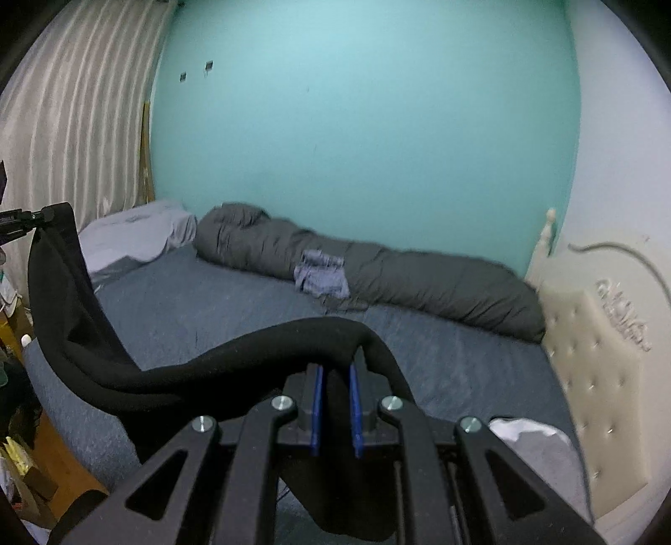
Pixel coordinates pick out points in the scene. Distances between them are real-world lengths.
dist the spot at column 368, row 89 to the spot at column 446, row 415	1434mm.
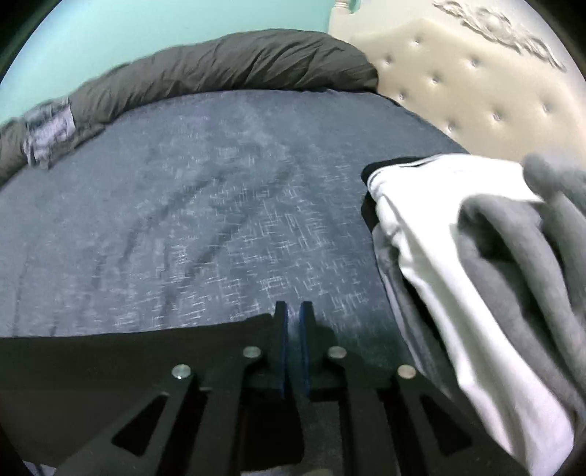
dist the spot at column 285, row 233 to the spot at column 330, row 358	164mm.
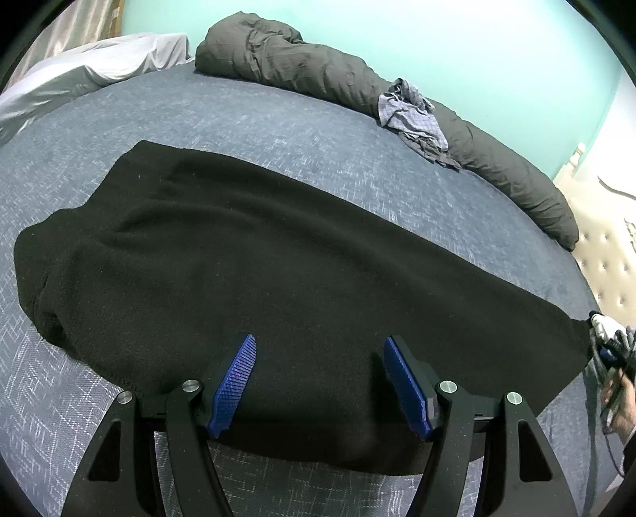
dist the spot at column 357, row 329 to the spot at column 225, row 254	99mm.
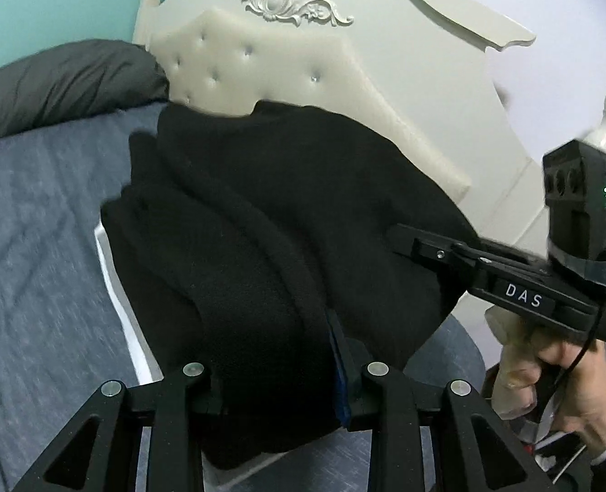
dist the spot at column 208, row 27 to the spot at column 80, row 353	774mm.
